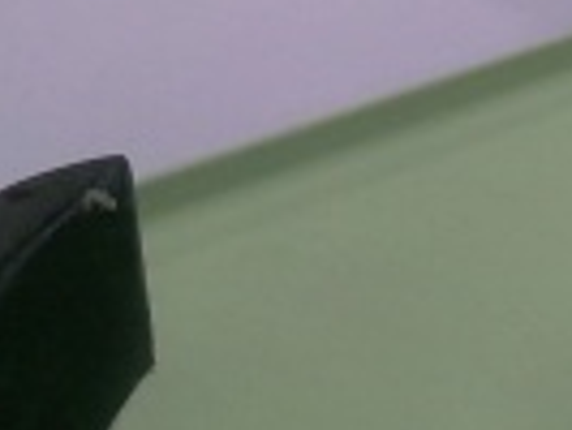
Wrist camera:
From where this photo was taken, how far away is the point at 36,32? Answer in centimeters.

About 31.6 cm.

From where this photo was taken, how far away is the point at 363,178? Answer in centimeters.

About 25.0 cm.

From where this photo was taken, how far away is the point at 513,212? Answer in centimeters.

About 23.7 cm.

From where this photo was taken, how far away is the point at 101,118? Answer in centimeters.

About 28.3 cm.

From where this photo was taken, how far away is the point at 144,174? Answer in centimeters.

About 26.5 cm.

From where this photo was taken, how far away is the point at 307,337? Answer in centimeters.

About 21.6 cm.

